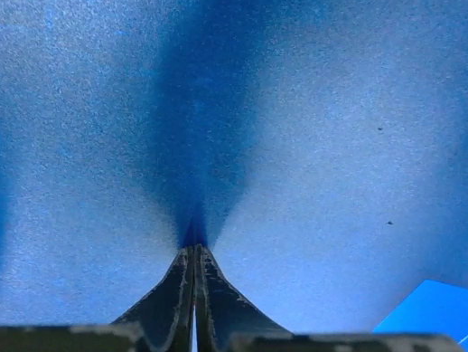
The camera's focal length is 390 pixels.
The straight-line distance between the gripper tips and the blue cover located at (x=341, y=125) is 7.0 cm.
